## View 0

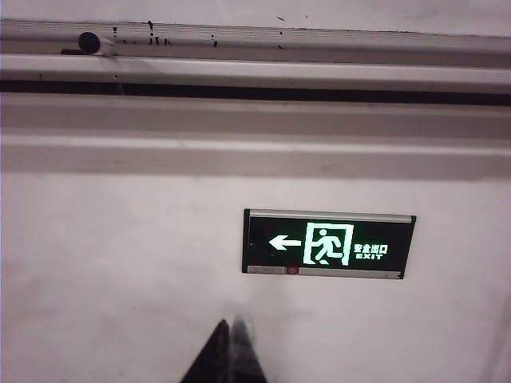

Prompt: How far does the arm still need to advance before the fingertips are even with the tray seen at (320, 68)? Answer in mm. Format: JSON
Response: {"answer_mm": 266}

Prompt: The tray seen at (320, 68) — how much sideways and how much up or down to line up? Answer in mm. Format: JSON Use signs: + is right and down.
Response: {"right_mm": 66, "down_mm": -50}

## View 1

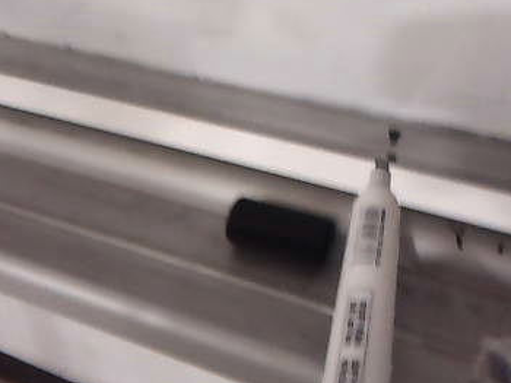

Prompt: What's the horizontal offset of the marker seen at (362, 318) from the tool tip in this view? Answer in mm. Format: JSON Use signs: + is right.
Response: {"right_mm": 30}

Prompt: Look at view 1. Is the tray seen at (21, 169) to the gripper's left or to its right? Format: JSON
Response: {"answer": "left"}

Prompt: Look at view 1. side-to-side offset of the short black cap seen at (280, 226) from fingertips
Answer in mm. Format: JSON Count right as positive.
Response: {"right_mm": 11}

